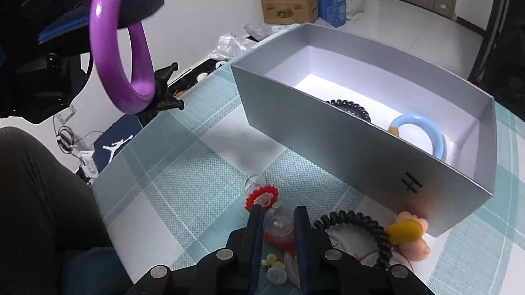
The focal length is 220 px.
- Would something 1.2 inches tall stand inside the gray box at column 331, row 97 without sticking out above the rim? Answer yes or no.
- yes
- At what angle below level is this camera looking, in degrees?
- about 50 deg
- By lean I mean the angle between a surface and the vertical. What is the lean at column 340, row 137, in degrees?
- about 0 deg
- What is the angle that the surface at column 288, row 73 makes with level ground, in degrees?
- about 88 deg
